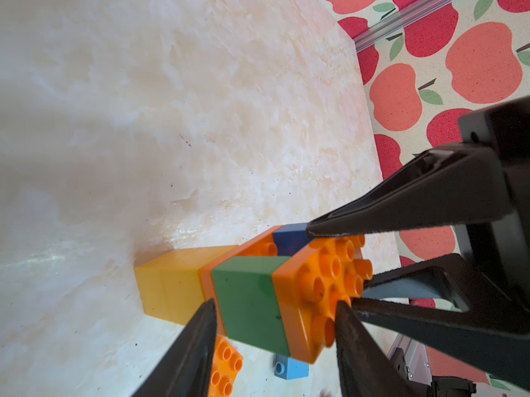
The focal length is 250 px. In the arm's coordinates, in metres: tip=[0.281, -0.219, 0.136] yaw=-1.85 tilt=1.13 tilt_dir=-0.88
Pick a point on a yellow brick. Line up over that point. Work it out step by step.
Yellow brick: pixel (170, 287)
Going straight down, the gripper lands at: (236, 306)
Offset right in the picture: about 0.002 m
Offset up in the picture: about 0.006 m
Picture right, in the arm's axes = (cos(yaw), sin(yaw)) = (cos(-1.85), sin(-1.85)) = (-0.276, -0.961)
Picture up, in the arm's axes = (-sin(yaw), cos(yaw)) = (0.961, -0.276)
Move = offset right * picture right + offset up * picture up = 0.002 * (-0.276, -0.961) + 0.006 * (0.961, -0.276) = (0.005, -0.004) m
New position = tip + move = (0.281, -0.219) + (0.005, -0.004) = (0.286, -0.223) m
Length of the move = sqrt(0.005^2 + (-0.004)^2) = 0.006 m
Lined up already (within 0.02 m)? 0.006 < 0.02, so yes
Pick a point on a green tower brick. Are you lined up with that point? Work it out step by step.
Green tower brick: pixel (251, 307)
Going straight down, the gripper lands at: (236, 306)
Offset right in the picture: about 0.003 m
Offset up in the picture: about 0.000 m
Picture right, in the arm's axes = (cos(yaw), sin(yaw)) = (cos(-1.85), sin(-1.85)) = (-0.276, -0.961)
Picture up, in the arm's axes = (-sin(yaw), cos(yaw)) = (0.961, -0.276)
Move = offset right * picture right + offset up * picture up = 0.003 * (-0.276, -0.961) + 0.000 * (0.961, -0.276) = (-0.001, -0.003) m
New position = tip + move = (0.281, -0.219) + (-0.001, -0.003) = (0.280, -0.222) m
Length of the move = sqrt((-0.001)^2 + (-0.003)^2) = 0.003 m
Lined up (within 0.02 m)? 0.003 < 0.02, so yes
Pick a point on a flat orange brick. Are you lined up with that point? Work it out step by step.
Flat orange brick: pixel (259, 247)
Going straight down, the gripper lands at: (236, 306)
Offset right in the picture: about 0.028 m
Offset up in the picture: about 0.026 m
Picture right, in the arm's axes = (cos(yaw), sin(yaw)) = (cos(-1.85), sin(-1.85)) = (-0.276, -0.961)
Picture up, in the arm's axes = (-sin(yaw), cos(yaw)) = (0.961, -0.276)
Move = offset right * picture right + offset up * picture up = 0.028 * (-0.276, -0.961) + 0.026 * (0.961, -0.276) = (0.017, -0.034) m
New position = tip + move = (0.281, -0.219) + (0.017, -0.034) = (0.298, -0.253) m
Length of the move = sqrt(0.017^2 + (-0.034)^2) = 0.038 m
Lined up (within 0.02 m)? 0.038 >= 0.02, so no
